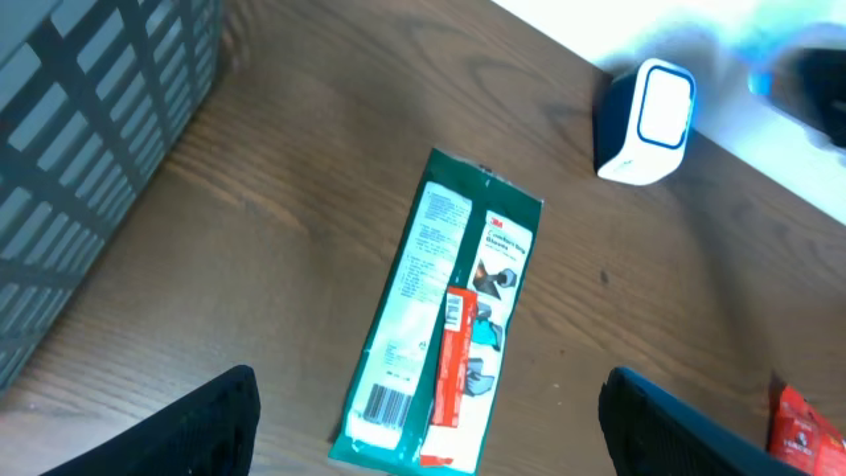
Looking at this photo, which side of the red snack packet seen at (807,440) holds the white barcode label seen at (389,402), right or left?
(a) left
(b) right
(a)
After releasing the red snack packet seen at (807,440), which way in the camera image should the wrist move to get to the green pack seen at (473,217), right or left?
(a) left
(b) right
(a)
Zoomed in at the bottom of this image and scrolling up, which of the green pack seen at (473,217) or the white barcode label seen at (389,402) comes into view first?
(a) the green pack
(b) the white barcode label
(b)
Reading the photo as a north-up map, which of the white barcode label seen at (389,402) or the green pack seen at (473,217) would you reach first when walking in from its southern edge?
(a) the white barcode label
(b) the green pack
(a)
